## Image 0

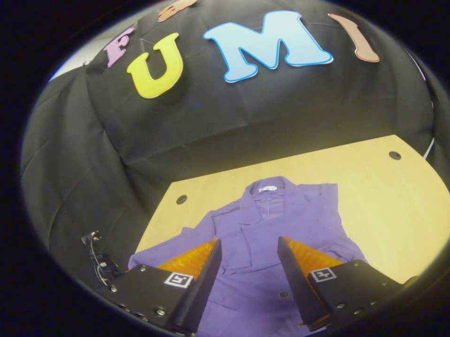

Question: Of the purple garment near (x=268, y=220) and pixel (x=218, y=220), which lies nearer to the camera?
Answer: The purple garment near (x=268, y=220).

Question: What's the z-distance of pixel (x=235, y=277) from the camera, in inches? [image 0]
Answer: Approx. 9 inches.

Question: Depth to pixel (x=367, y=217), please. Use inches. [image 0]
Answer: Approx. 8 inches.

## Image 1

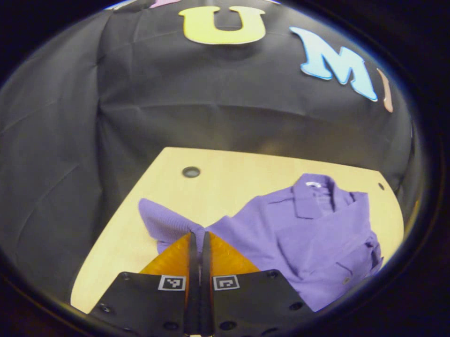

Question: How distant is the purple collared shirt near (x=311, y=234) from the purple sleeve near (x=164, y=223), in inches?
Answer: Approx. 12 inches.

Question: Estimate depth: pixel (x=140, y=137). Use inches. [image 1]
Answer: Approx. 25 inches.

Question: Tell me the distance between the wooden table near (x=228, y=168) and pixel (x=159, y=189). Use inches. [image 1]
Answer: Approx. 9 inches.

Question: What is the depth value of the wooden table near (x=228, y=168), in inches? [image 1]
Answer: Approx. 20 inches.

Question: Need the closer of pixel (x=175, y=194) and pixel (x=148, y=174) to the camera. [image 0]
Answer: Pixel (x=175, y=194).

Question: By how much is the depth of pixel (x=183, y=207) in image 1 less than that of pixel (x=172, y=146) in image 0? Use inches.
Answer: 11 inches.

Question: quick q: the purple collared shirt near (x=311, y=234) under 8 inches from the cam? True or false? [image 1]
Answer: False.

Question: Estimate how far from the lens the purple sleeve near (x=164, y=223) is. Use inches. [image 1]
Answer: Approx. 7 inches.

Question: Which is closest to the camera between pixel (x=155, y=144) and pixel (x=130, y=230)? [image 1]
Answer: Pixel (x=130, y=230).

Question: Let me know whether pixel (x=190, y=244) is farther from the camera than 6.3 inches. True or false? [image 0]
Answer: True.

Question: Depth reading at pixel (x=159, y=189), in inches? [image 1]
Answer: Approx. 16 inches.

